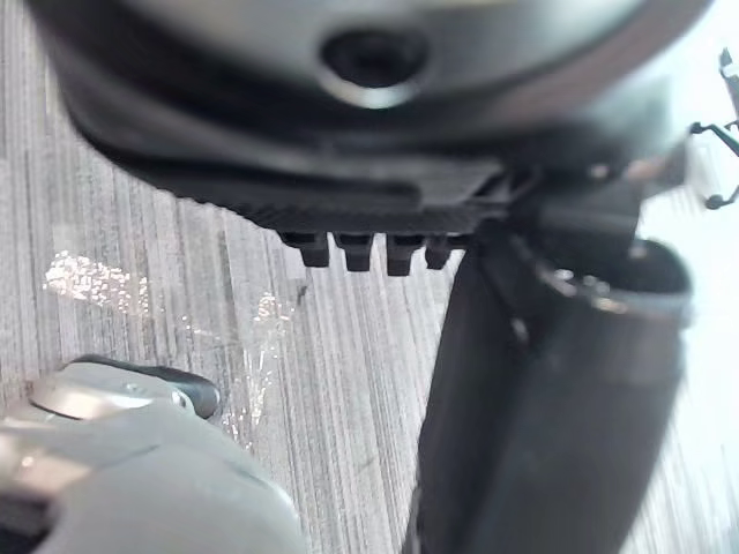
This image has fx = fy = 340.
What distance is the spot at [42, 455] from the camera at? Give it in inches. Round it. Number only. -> 6
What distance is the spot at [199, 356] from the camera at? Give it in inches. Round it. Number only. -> 21
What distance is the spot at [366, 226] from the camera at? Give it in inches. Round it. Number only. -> 3
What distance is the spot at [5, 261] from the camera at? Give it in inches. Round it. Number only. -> 18
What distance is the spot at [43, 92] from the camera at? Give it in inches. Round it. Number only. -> 20
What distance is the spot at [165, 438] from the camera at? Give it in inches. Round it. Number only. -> 8
